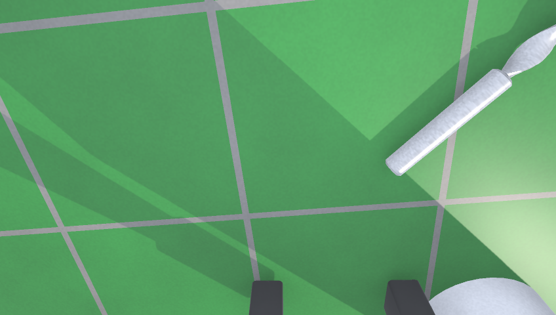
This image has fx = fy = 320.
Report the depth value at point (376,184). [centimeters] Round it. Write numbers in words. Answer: nine centimetres
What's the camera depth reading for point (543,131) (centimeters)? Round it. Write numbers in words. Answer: eight centimetres
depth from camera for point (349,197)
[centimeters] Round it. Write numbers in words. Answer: nine centimetres
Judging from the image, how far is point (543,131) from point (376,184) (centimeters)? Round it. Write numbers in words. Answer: four centimetres
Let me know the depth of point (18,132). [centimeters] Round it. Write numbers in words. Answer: eight centimetres
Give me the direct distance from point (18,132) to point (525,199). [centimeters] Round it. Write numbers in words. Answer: fourteen centimetres
